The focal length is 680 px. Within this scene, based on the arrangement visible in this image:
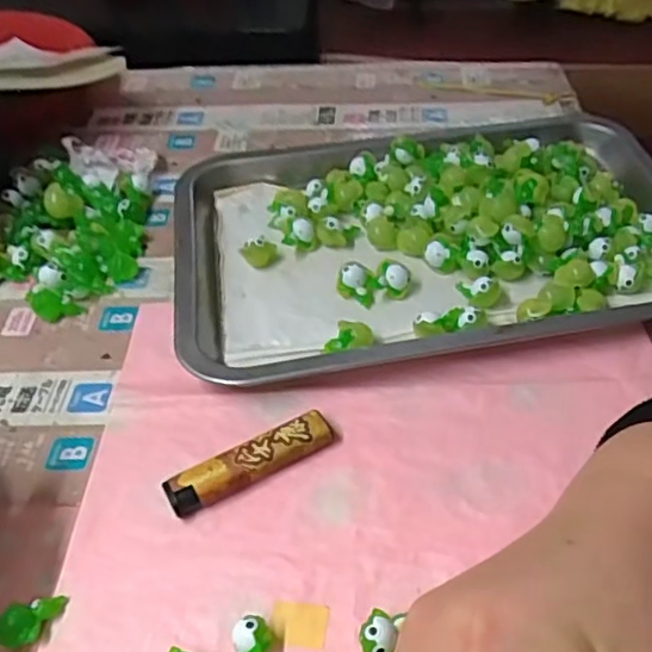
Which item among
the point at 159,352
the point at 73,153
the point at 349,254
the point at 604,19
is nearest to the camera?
the point at 159,352

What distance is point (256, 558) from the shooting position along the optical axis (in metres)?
0.292

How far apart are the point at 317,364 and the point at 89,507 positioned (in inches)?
4.87

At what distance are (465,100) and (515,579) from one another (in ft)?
1.507

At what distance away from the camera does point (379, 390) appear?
0.351 m

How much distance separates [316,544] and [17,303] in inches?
9.70

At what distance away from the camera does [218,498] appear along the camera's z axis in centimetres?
31.1

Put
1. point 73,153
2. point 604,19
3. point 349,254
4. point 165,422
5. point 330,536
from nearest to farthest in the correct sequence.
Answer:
point 330,536 → point 165,422 → point 349,254 → point 73,153 → point 604,19

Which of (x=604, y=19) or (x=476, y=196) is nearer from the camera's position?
(x=476, y=196)

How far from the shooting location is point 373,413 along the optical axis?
13.59 inches

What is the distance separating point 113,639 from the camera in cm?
27.2

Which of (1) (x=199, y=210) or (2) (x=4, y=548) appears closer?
(2) (x=4, y=548)

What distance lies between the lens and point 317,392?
0.355 meters

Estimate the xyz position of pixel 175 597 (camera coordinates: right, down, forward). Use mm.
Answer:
(-62, 114, 282)

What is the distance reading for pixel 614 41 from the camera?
37.37 inches

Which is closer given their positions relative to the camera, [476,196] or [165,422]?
[165,422]

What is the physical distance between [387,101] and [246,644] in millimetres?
426

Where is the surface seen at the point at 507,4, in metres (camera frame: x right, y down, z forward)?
(0.246, -0.423, 0.955)

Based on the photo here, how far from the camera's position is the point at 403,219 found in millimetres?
447

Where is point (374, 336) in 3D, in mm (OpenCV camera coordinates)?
(28, 7, 378)

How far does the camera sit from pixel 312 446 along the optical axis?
327mm

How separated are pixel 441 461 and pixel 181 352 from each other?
5.58 inches

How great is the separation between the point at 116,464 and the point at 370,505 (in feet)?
0.407
